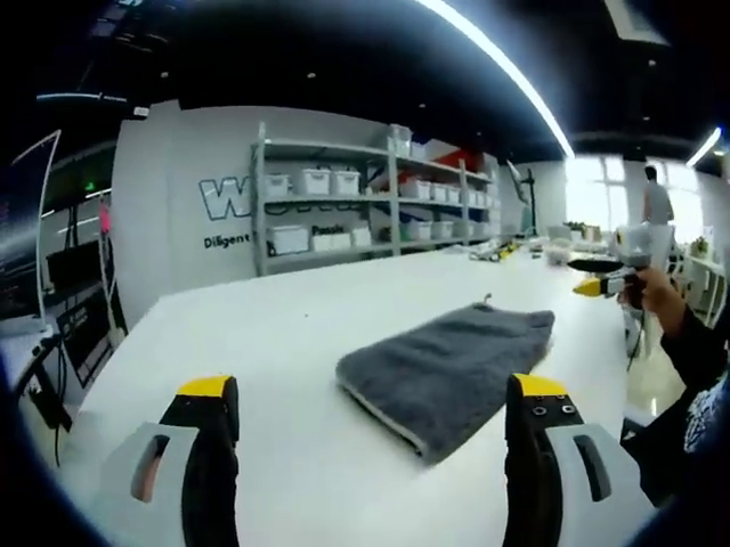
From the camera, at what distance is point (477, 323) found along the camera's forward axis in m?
0.353

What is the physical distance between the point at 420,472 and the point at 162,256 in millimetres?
2622

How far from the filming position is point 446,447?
0.525 ft

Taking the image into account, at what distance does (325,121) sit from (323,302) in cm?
300.9

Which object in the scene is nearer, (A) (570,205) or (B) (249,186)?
(B) (249,186)

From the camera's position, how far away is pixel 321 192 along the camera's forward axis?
218.5 cm

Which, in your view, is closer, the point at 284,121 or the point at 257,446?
the point at 257,446

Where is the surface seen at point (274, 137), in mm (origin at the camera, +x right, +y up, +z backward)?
(-1133, 1614, -2402)

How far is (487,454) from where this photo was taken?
15.0cm

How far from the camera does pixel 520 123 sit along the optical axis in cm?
305.3

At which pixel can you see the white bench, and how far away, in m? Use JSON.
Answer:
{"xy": [274, 331], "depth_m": 0.452}

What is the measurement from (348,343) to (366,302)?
225mm

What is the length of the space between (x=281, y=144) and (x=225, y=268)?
141.2 cm

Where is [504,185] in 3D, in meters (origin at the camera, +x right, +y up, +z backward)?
(3.354, 2.175, -5.061)

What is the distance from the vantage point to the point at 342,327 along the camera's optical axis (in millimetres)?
463

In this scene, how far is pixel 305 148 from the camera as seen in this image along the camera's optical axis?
215.2 centimetres

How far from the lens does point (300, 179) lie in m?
2.114

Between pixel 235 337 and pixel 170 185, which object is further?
pixel 170 185
